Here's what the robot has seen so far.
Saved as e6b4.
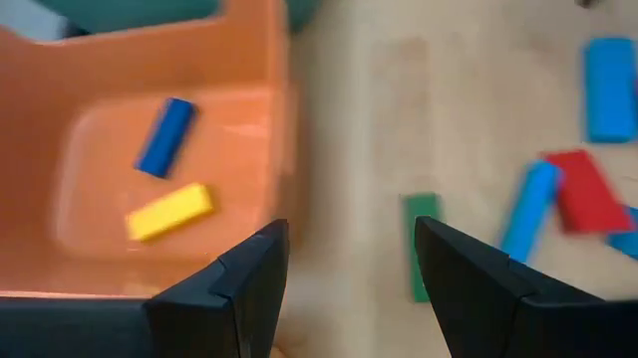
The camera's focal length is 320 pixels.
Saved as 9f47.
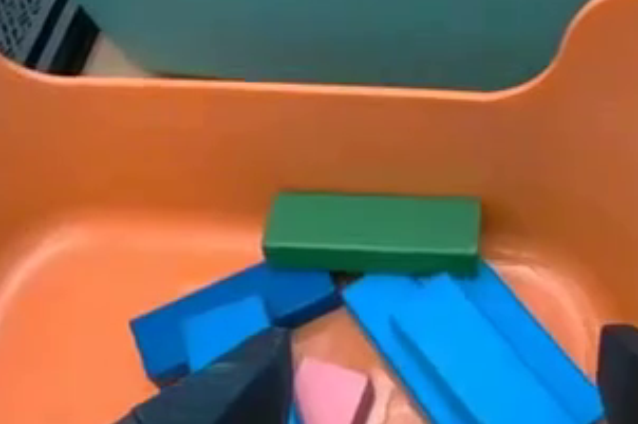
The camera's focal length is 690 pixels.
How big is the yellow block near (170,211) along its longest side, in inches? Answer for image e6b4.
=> about 3.0 inches
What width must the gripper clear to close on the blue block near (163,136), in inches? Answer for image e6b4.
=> about 1.1 inches
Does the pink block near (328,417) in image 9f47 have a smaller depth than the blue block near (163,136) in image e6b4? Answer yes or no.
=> yes
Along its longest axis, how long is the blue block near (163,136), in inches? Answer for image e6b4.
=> about 2.8 inches
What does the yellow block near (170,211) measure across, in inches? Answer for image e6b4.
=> about 1.2 inches
